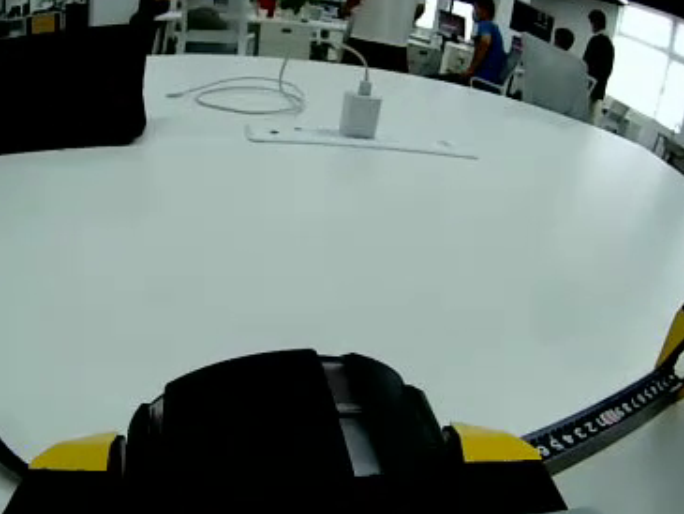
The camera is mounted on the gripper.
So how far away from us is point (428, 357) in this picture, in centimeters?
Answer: Depth: 20.3 cm.
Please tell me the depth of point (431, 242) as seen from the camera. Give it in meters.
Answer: About 0.298 m from the camera.
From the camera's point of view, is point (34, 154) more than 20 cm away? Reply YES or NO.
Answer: YES
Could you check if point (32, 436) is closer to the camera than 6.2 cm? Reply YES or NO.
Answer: NO
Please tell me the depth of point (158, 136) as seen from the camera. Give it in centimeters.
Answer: About 38.4 cm from the camera.
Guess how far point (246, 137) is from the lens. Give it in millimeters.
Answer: It's 410 mm away.
